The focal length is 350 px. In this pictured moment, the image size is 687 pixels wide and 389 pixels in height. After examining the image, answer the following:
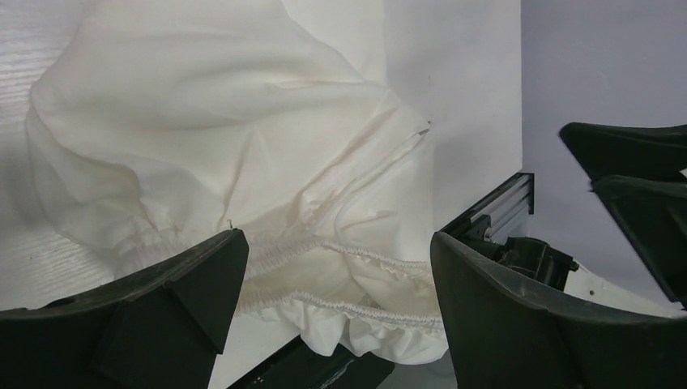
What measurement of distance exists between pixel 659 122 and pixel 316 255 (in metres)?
0.607

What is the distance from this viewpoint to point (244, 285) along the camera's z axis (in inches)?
9.86

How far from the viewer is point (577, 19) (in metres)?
0.597

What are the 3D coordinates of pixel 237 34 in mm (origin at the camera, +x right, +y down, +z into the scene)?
(-73, -109, 231)

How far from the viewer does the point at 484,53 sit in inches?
21.00

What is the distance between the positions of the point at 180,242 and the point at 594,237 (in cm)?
76.1

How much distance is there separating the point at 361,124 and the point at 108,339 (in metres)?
0.276

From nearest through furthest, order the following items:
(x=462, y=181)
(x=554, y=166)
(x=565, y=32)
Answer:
(x=462, y=181) < (x=565, y=32) < (x=554, y=166)

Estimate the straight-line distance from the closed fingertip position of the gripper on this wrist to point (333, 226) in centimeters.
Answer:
15.0

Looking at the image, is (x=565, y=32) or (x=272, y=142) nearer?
(x=272, y=142)

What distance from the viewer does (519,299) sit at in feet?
0.248

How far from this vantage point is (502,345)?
0.253 ft

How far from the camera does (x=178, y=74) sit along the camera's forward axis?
0.691ft

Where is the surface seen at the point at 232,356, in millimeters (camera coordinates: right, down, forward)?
(-101, 136, 303)

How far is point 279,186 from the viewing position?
11.31 inches

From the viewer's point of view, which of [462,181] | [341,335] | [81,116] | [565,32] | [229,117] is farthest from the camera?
[565,32]

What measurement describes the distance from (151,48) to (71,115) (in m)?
0.057

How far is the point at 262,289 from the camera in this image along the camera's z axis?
256mm

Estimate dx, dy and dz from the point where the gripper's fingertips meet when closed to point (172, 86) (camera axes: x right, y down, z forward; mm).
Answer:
(-101, -84, 62)

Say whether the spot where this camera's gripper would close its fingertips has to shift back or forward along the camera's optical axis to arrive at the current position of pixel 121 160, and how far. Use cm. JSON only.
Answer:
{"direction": "forward", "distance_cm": 5.9}

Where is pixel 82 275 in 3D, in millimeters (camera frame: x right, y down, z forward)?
(-168, 48, 219)

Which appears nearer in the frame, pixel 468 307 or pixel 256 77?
pixel 468 307

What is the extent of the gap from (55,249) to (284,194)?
5.97 inches

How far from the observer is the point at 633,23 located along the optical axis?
54.9 centimetres

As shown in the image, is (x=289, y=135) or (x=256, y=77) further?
(x=289, y=135)

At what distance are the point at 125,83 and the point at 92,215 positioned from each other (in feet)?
0.260

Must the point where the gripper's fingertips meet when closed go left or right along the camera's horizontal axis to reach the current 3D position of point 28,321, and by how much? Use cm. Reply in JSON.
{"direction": "left", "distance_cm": 4.1}
